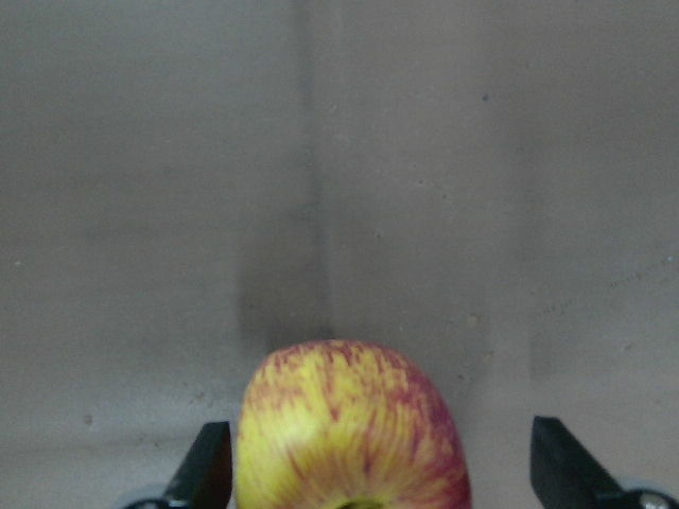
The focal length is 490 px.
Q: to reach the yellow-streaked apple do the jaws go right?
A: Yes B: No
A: B
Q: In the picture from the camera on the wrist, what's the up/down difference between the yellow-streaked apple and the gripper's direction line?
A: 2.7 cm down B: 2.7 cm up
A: B
